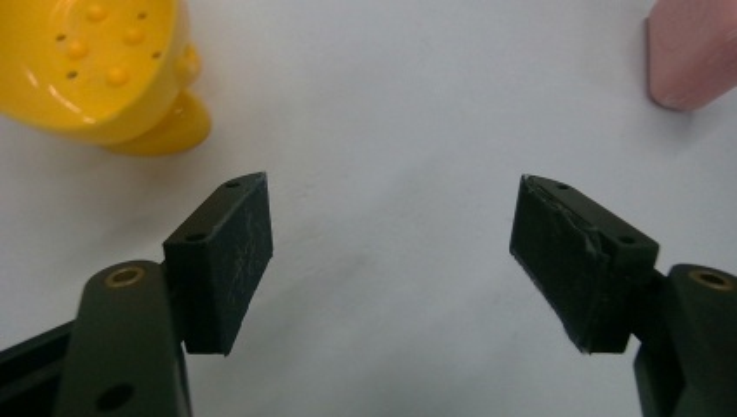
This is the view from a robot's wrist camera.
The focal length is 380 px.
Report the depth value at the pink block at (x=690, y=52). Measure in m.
0.18 m
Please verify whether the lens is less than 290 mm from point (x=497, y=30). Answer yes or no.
Yes
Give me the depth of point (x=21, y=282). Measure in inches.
5 in
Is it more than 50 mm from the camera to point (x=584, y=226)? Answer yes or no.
Yes
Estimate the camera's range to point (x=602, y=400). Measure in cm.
14 cm
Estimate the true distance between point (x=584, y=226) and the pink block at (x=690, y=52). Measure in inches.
7 in
